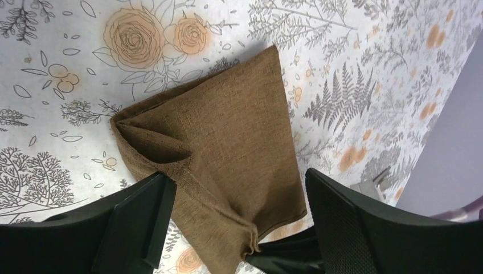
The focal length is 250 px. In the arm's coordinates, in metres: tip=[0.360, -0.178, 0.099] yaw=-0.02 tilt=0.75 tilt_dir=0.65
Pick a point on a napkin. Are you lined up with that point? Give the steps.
Napkin: at (205, 133)
Where the gripper would land if lowered vertically: (186, 130)
Error right in the image ≈ 0.017 m
Error up in the image ≈ -0.007 m
Image right, in the arm's axes = (cos(yaw), sin(yaw)) = (cos(-0.02), sin(-0.02)) = (1.000, -0.020)
Image up, in the arm's axes = (-sin(yaw), cos(yaw)) = (0.020, 1.000)
Move = error right × image right + error up × image up = 0.017 × (1.000, -0.020) + (-0.007) × (0.020, 1.000) = (0.017, -0.007) m
Goal = tip + move = (0.360, -0.178) + (0.017, -0.007) = (0.377, -0.185) m
Distance to move = √(0.017² + (-0.007)²) = 0.018 m
Lined up (within 0.02 m)? 0.018 < 0.02, so yes
